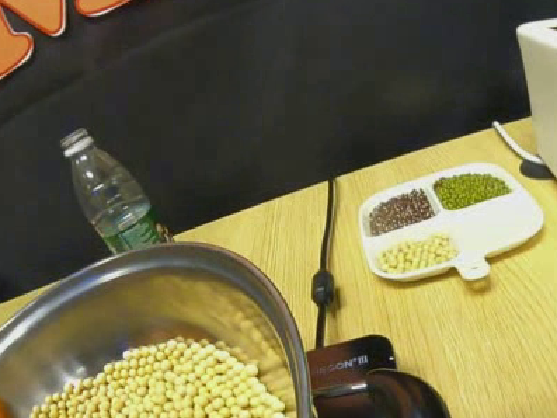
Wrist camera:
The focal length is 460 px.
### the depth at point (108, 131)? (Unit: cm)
Around 66.4 cm.

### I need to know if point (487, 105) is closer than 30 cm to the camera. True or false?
False

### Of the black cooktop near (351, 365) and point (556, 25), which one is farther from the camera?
Probably point (556, 25).

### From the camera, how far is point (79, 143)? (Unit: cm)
40.8 cm, roughly.

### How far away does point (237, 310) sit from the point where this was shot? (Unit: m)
Point (237, 310) sits about 0.196 m away.

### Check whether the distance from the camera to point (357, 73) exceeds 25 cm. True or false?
True

